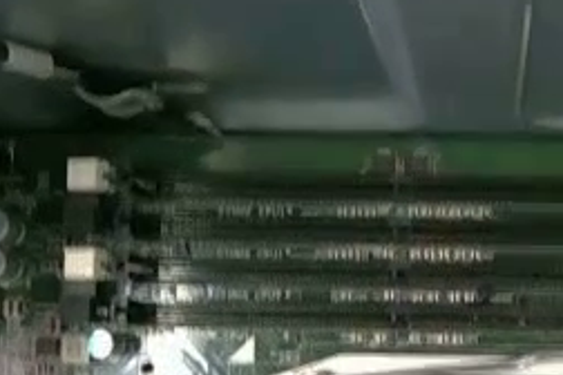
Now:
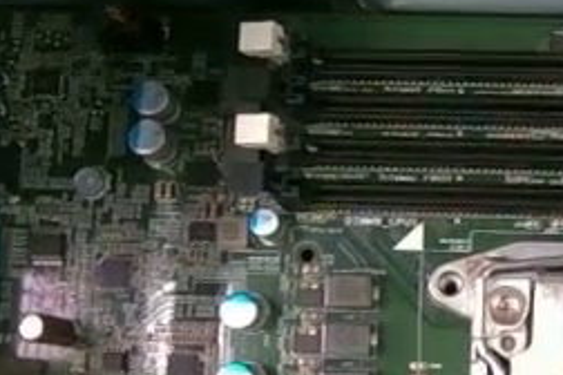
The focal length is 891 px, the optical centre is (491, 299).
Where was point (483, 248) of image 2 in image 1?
[310, 360]
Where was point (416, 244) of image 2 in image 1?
[248, 356]
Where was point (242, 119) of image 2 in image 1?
[68, 254]
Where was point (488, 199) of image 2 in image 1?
[314, 315]
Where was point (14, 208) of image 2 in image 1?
out of view
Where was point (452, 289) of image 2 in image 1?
out of view
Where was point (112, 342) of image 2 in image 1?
out of view
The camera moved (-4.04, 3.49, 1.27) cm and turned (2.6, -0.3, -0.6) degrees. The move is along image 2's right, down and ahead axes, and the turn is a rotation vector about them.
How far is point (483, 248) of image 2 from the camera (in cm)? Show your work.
Match in image 1: (310, 360)
Lens distortion: small
Without the rotation = (310, 360) rotated by (-2.6, 0.3, 0.6) degrees = (313, 399)
Disparity in x = 313 - 483 = -170 px
Pixels from centre = 313 - 491 = -178 px
Depth = (focal length * move right - pixels from centre * move ahead) / disparity = (891 * (-4.04) - (-178) * 1.27) / (-170) = (-3599.64 - (-226.06)) / (-170) = -3373.58 / (-170) = 19.8 cm
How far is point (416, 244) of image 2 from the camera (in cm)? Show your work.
Match in image 1: (248, 356)
Lens distortion: small
Without the rotation = (248, 356) rotated by (-2.6, 0.3, 0.6) degrees = (251, 394)
Disparity in x = 251 - 416 = -165 px
Pixels from centre = 251 - 491 = -240 px
Depth = (focal length * move right - pixels from centre * move ahead) / disparity = (891 * (-4.04) - (-240) * 1.27) / (-165) = (-3599.64 - (-304.8)) / (-165) = -3294.84 / (-165) = 20.0 cm
